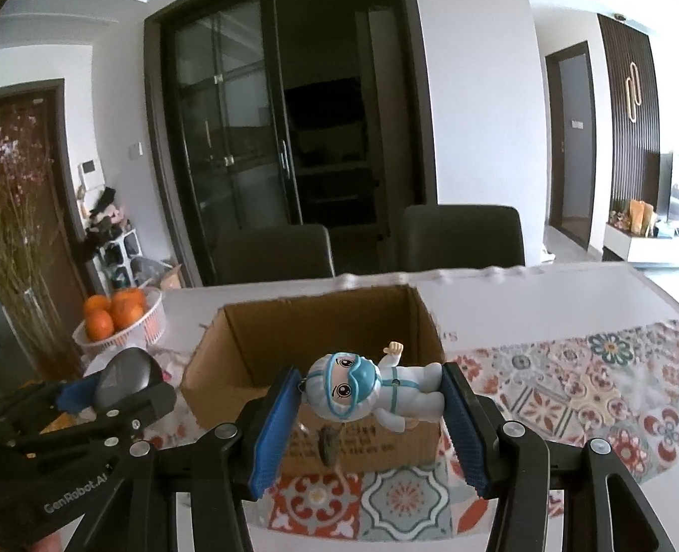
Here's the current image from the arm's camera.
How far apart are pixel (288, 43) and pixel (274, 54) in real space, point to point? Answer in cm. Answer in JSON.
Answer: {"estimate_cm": 13.2}
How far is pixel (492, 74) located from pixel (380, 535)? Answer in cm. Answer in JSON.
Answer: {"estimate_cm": 165.9}
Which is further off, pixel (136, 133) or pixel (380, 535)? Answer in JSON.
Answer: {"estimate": "pixel (136, 133)"}
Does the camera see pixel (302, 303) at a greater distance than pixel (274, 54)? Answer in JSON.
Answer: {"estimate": false}
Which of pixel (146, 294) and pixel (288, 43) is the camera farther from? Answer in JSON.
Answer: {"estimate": "pixel (288, 43)"}
